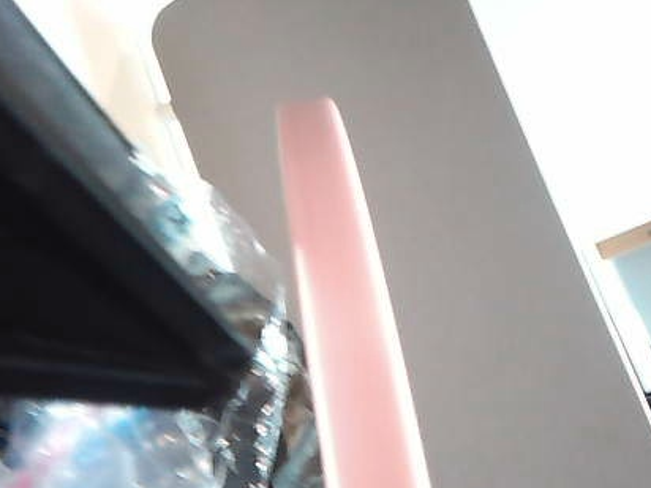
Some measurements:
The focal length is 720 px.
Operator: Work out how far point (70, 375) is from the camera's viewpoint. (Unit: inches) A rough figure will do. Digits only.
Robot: 3
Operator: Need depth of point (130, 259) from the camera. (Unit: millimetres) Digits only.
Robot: 77
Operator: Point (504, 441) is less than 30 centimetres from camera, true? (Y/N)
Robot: N
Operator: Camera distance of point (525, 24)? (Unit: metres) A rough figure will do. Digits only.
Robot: 1.86
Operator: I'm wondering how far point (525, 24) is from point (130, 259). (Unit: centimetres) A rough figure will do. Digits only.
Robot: 195
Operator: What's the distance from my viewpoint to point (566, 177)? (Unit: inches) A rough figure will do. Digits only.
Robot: 83
